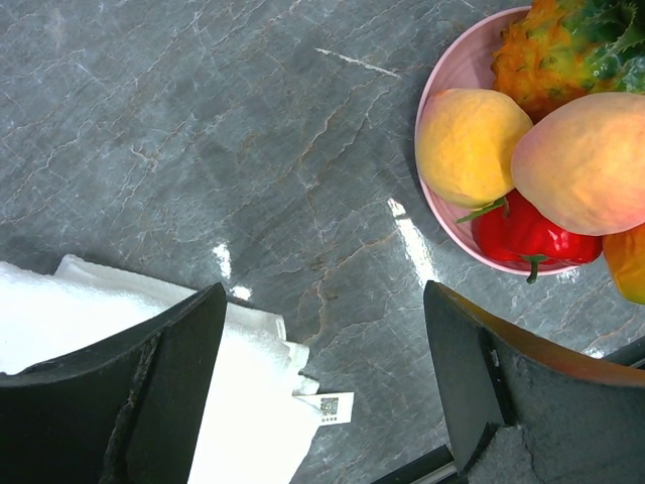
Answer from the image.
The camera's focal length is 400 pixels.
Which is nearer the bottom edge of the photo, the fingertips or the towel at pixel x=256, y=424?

The towel at pixel x=256, y=424 is nearer the bottom of the photo than the fingertips.

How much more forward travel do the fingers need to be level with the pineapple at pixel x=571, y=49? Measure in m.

About 0.14 m.

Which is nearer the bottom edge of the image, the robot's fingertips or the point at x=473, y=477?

The point at x=473, y=477 is closer to the bottom edge than the robot's fingertips.

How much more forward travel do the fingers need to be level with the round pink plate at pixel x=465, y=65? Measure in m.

About 0.21 m.

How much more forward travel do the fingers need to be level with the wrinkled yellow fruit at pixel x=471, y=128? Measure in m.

About 0.12 m.

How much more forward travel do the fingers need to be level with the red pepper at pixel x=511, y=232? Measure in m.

About 0.09 m.

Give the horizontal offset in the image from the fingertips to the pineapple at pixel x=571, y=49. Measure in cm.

Just about 14 cm right.

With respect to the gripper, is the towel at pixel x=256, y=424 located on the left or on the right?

My answer: left.

